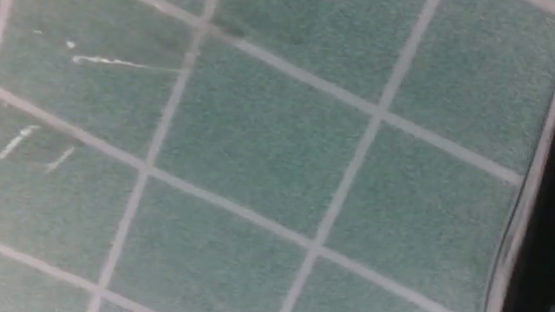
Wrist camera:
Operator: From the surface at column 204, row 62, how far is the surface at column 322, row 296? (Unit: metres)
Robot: 0.069
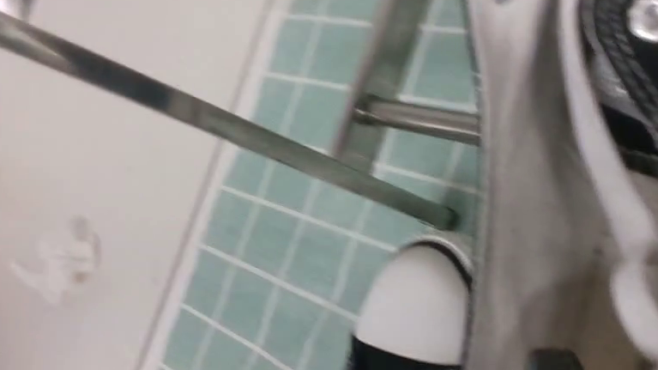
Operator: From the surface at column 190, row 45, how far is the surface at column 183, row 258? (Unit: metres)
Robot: 0.180
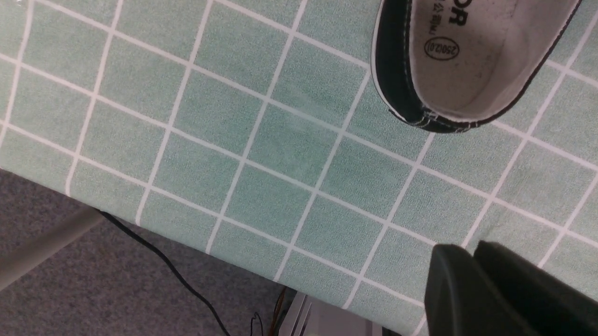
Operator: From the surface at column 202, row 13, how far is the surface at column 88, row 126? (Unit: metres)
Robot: 0.100
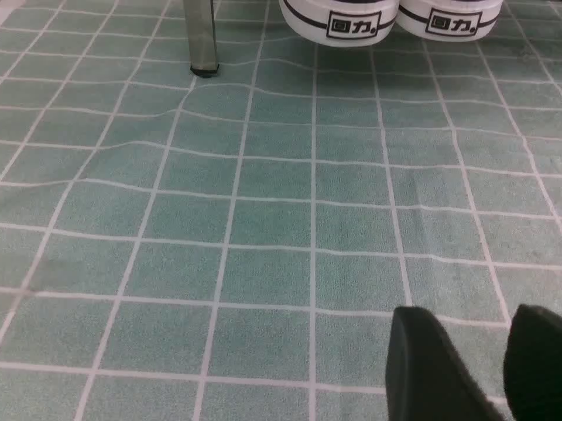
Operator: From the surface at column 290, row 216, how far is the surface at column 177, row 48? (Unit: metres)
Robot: 0.245
